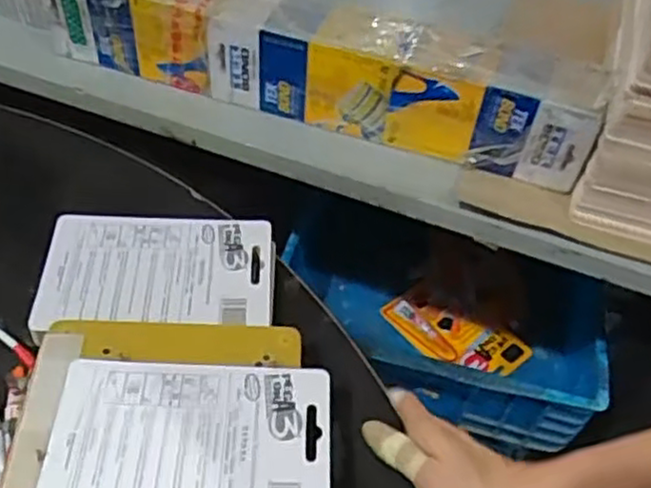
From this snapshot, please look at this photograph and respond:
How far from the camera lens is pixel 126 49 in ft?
2.359

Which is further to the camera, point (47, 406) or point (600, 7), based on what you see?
point (600, 7)

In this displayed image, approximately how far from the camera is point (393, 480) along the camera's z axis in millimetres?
458

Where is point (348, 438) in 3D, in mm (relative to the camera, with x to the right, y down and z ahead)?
(15, 128, 474)

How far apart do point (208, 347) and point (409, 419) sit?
0.144 metres

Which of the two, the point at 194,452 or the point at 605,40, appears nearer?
the point at 194,452

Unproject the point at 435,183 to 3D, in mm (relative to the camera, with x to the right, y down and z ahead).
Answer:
(98, -54, 656)

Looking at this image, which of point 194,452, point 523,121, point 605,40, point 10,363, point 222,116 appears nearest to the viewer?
point 194,452

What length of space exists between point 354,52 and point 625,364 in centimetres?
42.2

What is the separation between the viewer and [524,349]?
91.1 cm

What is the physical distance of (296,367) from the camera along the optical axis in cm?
47.3

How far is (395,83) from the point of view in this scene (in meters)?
0.632

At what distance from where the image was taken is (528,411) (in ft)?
2.519

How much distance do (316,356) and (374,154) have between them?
0.244 m

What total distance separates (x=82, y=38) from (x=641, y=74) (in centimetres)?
51.2

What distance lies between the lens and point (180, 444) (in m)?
0.429

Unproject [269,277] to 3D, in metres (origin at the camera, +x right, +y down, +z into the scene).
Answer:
(-0.042, 0.025, 0.552)

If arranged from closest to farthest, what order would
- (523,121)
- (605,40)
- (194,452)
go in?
(194,452) → (523,121) → (605,40)

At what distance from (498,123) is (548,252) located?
120 mm

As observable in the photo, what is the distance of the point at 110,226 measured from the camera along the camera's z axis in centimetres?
57.4

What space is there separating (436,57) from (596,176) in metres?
0.168

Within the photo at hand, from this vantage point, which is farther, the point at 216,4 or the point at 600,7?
the point at 600,7

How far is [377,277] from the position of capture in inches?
38.02
